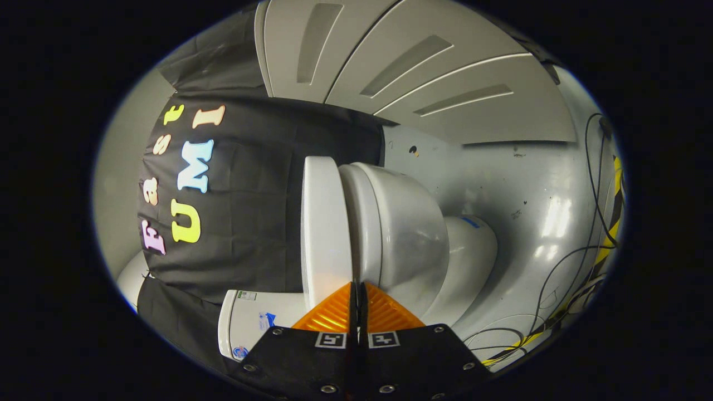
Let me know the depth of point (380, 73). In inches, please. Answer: That's 6.1in.
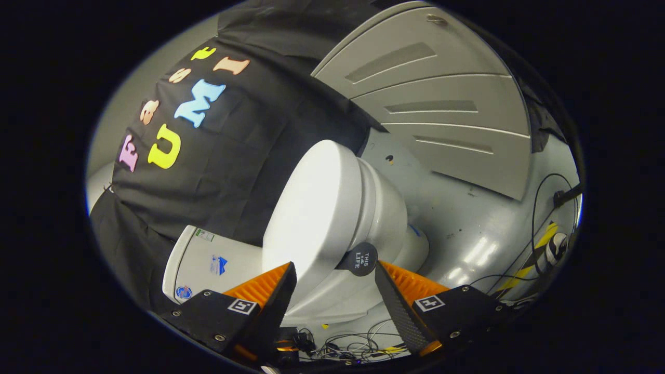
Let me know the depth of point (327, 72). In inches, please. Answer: That's 9.4in.
